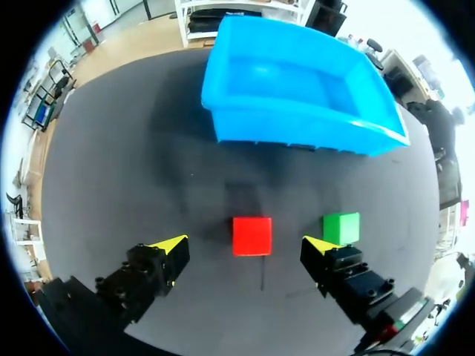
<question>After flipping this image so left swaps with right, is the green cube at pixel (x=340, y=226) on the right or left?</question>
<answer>left</answer>
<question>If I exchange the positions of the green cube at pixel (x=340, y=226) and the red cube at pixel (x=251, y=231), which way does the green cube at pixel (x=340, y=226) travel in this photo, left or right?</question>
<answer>left</answer>
